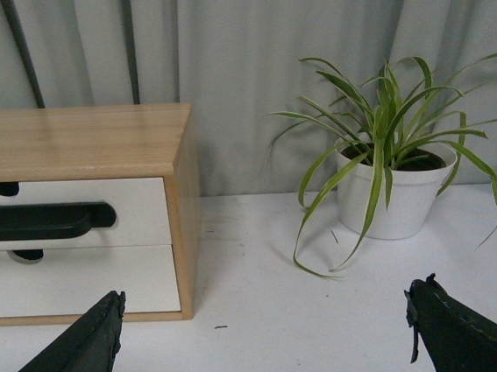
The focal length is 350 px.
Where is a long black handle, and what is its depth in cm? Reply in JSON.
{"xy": [27, 222], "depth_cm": 33.6}
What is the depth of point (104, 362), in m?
0.087
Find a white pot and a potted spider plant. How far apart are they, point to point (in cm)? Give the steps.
White pot: at (415, 188), depth ≈ 51.4 cm
Potted spider plant: at (372, 194), depth ≈ 47.4 cm
Difference in the image plane ≈ 8.3 cm
Depth difference = 51.4 - 47.4 = 4.0 cm
Distance = √(difference in the image plane² + depth difference²) = √(8.3² + 4.0²) = 9.2 cm
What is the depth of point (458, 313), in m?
0.082
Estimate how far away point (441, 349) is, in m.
0.087
